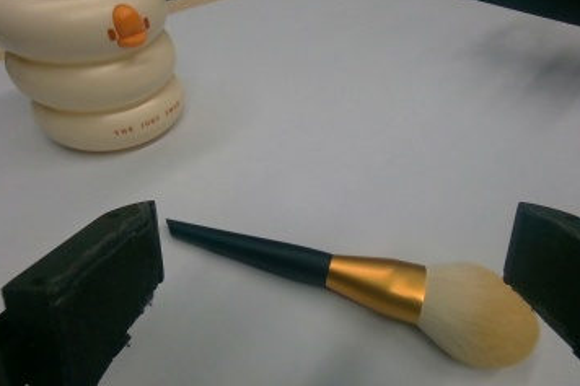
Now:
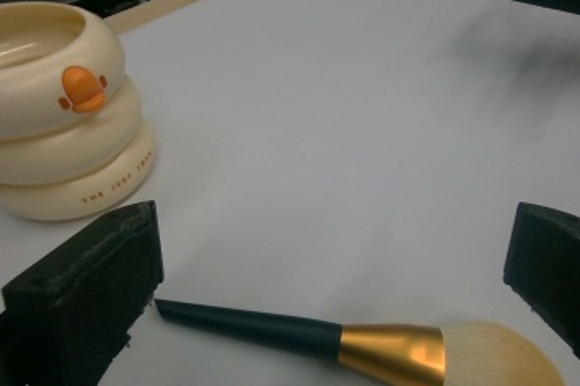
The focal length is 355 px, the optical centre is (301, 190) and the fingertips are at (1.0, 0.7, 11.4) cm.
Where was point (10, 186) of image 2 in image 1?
[52, 109]
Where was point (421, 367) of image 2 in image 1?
[402, 296]
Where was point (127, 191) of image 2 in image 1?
[155, 133]
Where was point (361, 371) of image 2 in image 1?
[346, 295]
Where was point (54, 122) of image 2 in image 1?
[99, 53]
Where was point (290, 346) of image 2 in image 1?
[283, 268]
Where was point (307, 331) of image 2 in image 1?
[299, 257]
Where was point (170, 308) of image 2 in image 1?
[180, 227]
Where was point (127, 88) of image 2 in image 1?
[165, 40]
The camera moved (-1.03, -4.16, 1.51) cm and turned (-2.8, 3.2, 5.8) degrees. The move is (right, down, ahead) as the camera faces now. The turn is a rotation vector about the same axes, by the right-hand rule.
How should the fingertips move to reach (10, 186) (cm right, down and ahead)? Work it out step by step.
Same point in image 1: (52, 109)
Lens distortion: small
Corrected for the turn = (52, 109) rotated by (2.8, -3.2, -5.8) degrees = (10, 115)
Disparity in y = 115 − 186 = -71 px
Pixels from centre = 115 − 190 = -75 px
Depth = (focal length × move down − pixels from centre × move ahead) ÷ disparity = (355 × (-4.16) − (-75) × 1.51) ÷ (-71) = (-1476.8 − (-113.25)) ÷ (-71) = -1363.55 ÷ (-71) = 19.2 cm
Right of the camera ≈ -15.9 cm
Down from the camera ≈ -0.2 cm
Offset = (right, down, depth) − fingertips = (-15.9, -0.2, 19.2) − (1.0, 0.7, 11.4) = (-16.9, -0.9, 7.8) cm
Between the fingers? no
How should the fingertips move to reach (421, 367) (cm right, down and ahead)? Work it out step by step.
Same point in image 1: (402, 296)
Lens distortion: small
Corrected for the turn = (402, 296) rotated by (2.8, -3.2, -5.8) degrees = (389, 267)
Disparity in y = 267 − 367 = -100 px
Pixels from centre = 267 − 190 = 77 px
Depth = (focal length × move down − pixels from centre × move ahead) ÷ disparity = (355 × (-4.16) − 77 × 1.51) ÷ (-100) = (-1476.8 − 116.27) ÷ (-100) = -1593.07 ÷ (-100) = 15.9 cm
Right of the camera = (x − centre x) × depth ÷ focal length = (421 − 301) × 15.9 ÷ 355 = 5.4 cm
Down from the camera = (y − centre y) × depth ÷ focal length = (367 − 190) × 15.9 ÷ 355 = 7.9 cm
Offset = (right, down, depth) − fingertips = (5.4, 7.9, 15.9) − (1.0, 0.7, 11.4) = (4.4, 7.2, 4.5) cm
Between the fingers? no
